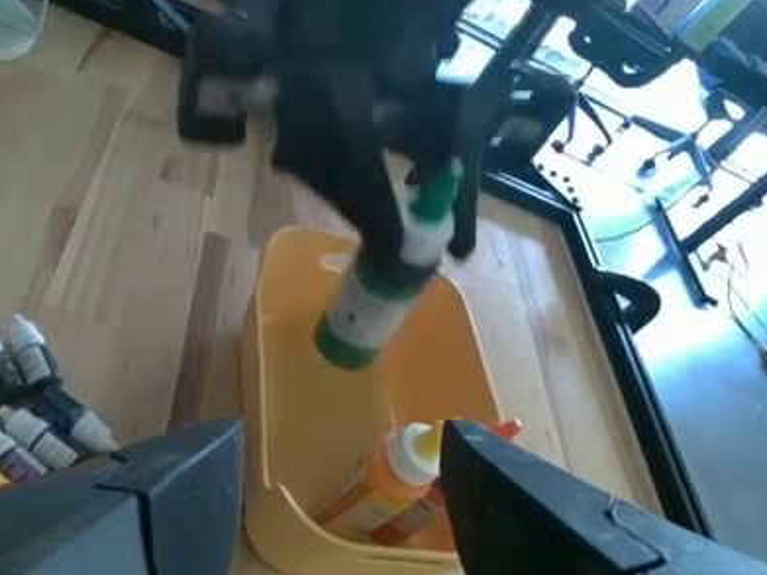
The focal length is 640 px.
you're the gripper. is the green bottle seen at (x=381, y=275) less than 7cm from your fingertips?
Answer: No.
